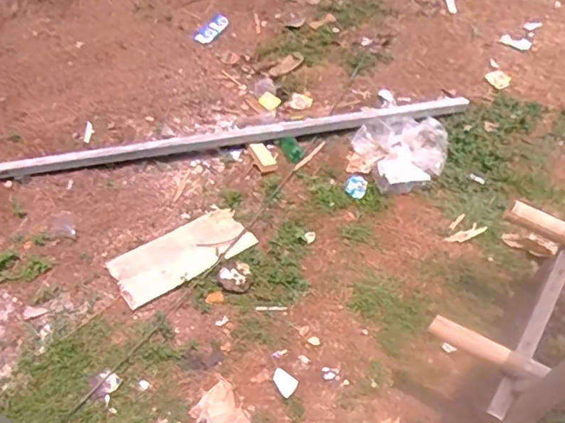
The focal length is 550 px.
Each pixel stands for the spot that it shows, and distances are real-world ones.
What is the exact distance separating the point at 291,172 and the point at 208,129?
0.432m

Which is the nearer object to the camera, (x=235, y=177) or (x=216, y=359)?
(x=216, y=359)

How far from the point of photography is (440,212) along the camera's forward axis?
81.28 inches

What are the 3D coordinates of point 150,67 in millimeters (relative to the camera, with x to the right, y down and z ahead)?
(-597, -634, 2489)

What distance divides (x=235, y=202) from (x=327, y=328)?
61.6cm

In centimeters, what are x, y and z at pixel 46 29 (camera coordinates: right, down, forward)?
(-112.2, -85.4, 260.1)

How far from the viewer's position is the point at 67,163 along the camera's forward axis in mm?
2070

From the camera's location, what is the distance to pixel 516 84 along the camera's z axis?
8.335 ft

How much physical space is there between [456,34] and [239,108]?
105.0 cm

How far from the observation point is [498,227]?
206.8 cm

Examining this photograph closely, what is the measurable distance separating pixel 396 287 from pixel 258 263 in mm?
454

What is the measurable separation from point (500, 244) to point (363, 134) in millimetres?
666

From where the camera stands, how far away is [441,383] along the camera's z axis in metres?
1.633

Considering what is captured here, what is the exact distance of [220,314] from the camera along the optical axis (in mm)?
1704

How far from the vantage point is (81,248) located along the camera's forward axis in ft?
6.053

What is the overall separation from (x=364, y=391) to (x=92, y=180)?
48.72 inches

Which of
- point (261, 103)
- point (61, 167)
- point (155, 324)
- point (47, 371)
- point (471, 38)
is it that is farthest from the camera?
point (471, 38)

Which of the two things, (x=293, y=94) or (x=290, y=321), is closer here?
(x=290, y=321)

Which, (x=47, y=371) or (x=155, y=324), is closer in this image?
(x=47, y=371)

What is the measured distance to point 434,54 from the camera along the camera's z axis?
2.608 meters

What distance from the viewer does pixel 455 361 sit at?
169.2 centimetres

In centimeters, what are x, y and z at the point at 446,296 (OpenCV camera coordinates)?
(51.8, 28.0, 181.4)

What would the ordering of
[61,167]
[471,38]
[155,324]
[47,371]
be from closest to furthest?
1. [47,371]
2. [155,324]
3. [61,167]
4. [471,38]
